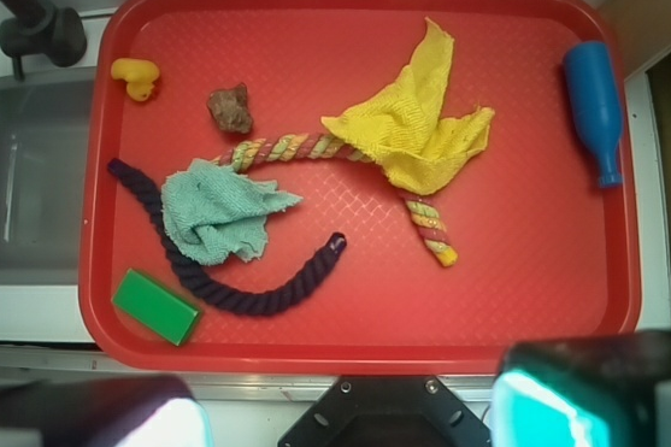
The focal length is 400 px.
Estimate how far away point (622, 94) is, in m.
0.304
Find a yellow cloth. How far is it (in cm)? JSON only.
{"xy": [412, 129], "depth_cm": 27.9}
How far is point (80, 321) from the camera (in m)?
0.284
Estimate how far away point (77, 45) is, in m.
0.289
